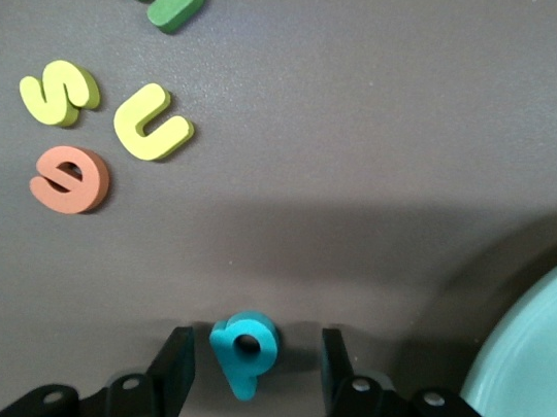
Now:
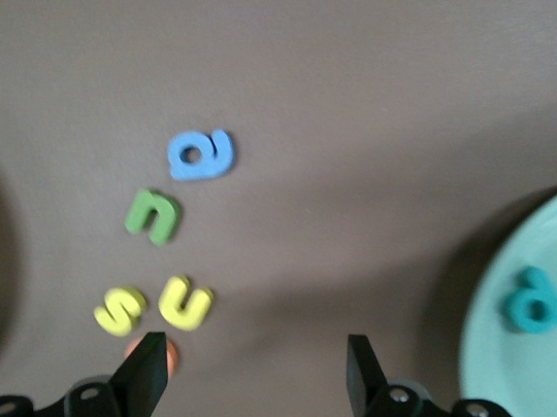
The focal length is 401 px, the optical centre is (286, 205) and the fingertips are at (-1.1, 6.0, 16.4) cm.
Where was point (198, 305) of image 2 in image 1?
[168, 136]
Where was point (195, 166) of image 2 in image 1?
out of view
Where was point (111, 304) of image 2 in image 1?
[51, 81]
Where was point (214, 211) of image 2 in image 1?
[249, 21]
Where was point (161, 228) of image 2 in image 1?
[170, 7]
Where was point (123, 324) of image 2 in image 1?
[55, 111]
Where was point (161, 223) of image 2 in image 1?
[173, 1]
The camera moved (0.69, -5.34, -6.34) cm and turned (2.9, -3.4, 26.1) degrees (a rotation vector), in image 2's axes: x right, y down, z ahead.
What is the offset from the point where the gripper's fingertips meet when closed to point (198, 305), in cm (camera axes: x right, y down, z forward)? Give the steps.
Same point in image 1: (168, 136)
Lens distortion: small
With the camera's turn undone = (168, 136) rotated by (-2.9, 3.4, -26.1) degrees = (180, 209)
Disparity in y = 209 - 305 = -96 px
Pixels from centre = 209 - 205 = 4 px
Depth = (focal length * move down - pixels from centre * move ahead) / disparity = (401 * (-5.34) - 4 * (-6.34)) / (-96) = (-2141.34 - (-25.36)) / (-96) = -2115.98 / (-96) = 22.0 cm
Right of the camera = (x - centre x) * depth / focal length = (198 - 286) * 22.0 / 401 = -4.8 cm
Down from the camera = (y - centre y) * depth / focal length = (305 - 205) * 22.0 / 401 = 5.5 cm
From the fingertips = (right, down, depth) - fingertips = (-4.8, 5.5, 22.0) - (-1.1, 6.0, 16.4) = (-3.7, -0.5, 5.6) cm
Would the fingertips close on that exact spot? no
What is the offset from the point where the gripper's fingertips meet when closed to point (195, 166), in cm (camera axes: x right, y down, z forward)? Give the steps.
Same point in image 1: out of view, so can't triangulate
Depth ≈ 20.6 cm
Right of the camera = (x - centre x) * depth / focal length = (195 - 286) * 20.6 / 401 = -4.7 cm
Down from the camera = (y - centre y) * depth / focal length = (166 - 205) * 20.6 / 401 = -2.0 cm
From the fingertips = (right, down, depth) - fingertips = (-4.7, -2.0, 20.6) - (-1.1, 6.0, 16.4) = (-3.6, -8.0, 4.2) cm
Would the fingertips close on that exact spot? no
